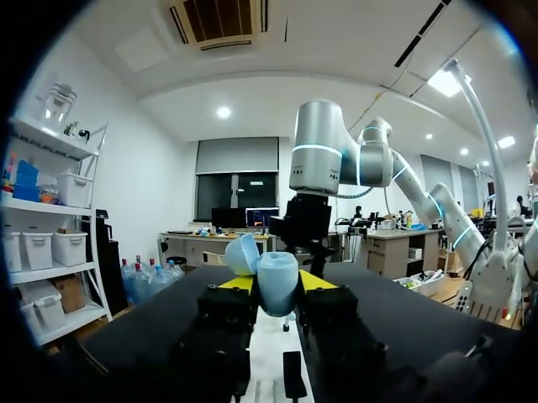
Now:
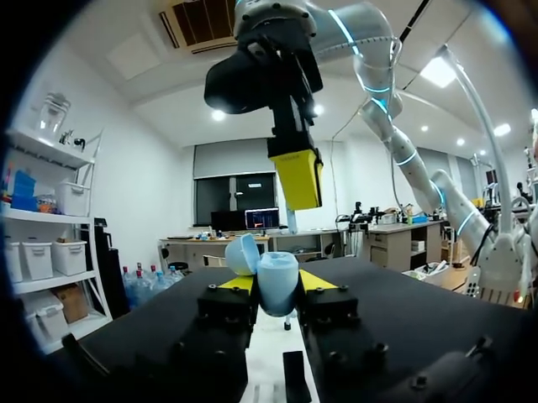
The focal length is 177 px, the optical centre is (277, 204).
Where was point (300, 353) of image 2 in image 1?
[298, 353]
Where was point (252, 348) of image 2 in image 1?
[252, 347]
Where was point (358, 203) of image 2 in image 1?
[359, 207]
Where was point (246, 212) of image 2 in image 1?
[247, 210]
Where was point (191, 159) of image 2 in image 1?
[194, 155]
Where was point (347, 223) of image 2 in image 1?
[346, 227]
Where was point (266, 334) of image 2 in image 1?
[265, 334]
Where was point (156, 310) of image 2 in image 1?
[160, 307]
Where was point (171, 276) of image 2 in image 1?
[170, 270]
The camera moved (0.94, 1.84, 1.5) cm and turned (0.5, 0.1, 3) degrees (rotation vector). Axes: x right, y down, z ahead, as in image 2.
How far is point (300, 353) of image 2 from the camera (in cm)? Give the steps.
Same point in image 1: (298, 353)
Lens distortion: too large to triangulate
Depth by eye ≈ 13.1 cm
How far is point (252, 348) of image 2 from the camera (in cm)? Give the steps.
Same point in image 1: (252, 347)
Lens distortion: too large to triangulate
Depth by eye ≈ 18.2 cm
